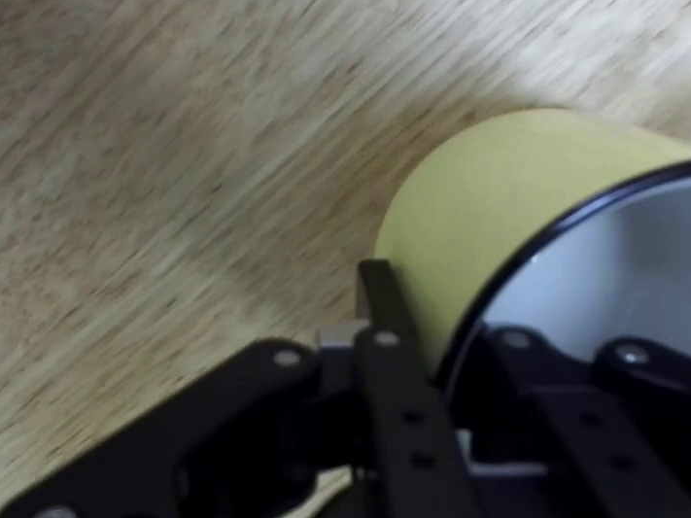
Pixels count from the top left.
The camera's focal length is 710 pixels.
[request] How far is pixel 123,128 from the mug at pixel 508,175?
[reply] 104 millimetres
[request] What is the depth value of pixel 421,385?
[reply] 110 millimetres
[request] Are the camera and pixel 415,75 separated by more than 300 millimetres?
[reply] no
[request] What's the distance from my viewpoint to pixel 688,289?
[reply] 198 millimetres
[request] I'd like the distance from the camera to the mug at pixel 508,175.
[reply] 154 millimetres
[request] What is the distance between the camera and pixel 123,128?
[reply] 191 millimetres
